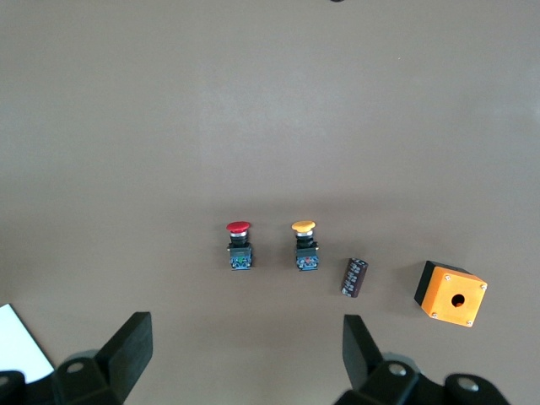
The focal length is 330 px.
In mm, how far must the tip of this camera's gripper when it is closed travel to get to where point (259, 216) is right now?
401

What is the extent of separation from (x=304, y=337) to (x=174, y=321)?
9.48 inches

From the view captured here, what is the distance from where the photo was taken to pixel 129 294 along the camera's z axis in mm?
593

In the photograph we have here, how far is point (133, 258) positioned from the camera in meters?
0.582

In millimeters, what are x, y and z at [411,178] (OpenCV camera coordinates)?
(233, -42, 544)

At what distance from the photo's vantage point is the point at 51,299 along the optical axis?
600 millimetres

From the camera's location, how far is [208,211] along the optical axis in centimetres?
56.4

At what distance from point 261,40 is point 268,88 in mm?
75

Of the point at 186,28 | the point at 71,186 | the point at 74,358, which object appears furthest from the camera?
the point at 71,186

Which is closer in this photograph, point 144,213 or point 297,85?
point 297,85

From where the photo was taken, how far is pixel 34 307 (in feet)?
1.978

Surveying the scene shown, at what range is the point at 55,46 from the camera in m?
0.528

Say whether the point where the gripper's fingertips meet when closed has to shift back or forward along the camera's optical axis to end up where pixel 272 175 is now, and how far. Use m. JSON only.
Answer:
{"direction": "forward", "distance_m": 0.387}

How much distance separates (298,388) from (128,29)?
696 mm

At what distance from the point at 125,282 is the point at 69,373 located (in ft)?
1.759

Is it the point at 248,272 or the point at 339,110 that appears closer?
the point at 339,110

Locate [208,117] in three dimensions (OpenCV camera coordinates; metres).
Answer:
(-0.105, -0.142, 0.539)

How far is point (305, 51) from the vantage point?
1.698ft

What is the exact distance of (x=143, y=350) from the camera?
145 mm

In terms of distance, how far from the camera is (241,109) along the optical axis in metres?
0.535

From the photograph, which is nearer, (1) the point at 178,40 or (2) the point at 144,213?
(1) the point at 178,40

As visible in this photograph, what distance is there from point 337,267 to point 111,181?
420 millimetres

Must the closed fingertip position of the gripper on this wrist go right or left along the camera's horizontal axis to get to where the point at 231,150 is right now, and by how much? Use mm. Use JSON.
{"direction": "left", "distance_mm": 57}

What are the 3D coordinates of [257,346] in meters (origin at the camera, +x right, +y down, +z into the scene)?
(-0.027, 0.264, 0.602)

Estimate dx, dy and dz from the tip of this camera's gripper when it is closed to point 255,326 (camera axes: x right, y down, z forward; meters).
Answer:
(-0.020, 0.164, 0.432)

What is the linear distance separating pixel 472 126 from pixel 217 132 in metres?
0.417

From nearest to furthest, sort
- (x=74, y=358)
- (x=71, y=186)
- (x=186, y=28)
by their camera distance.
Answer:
(x=74, y=358), (x=186, y=28), (x=71, y=186)
